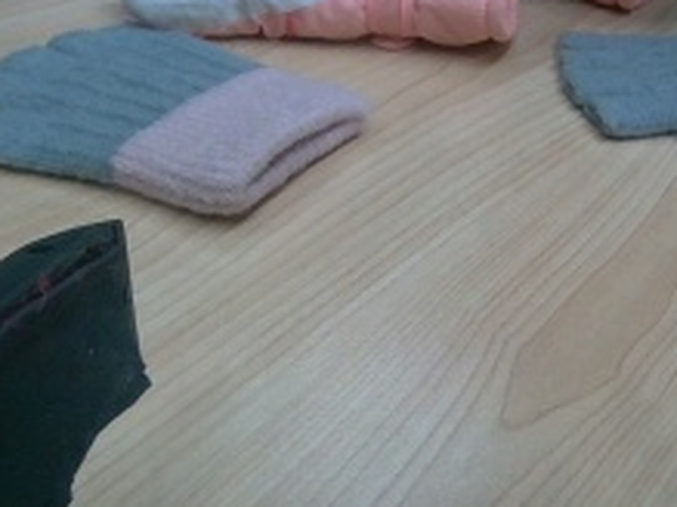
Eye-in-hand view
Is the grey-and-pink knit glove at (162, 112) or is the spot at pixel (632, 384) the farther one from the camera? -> the grey-and-pink knit glove at (162, 112)
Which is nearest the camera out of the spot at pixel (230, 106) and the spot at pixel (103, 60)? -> the spot at pixel (230, 106)
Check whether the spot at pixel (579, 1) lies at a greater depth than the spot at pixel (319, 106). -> yes
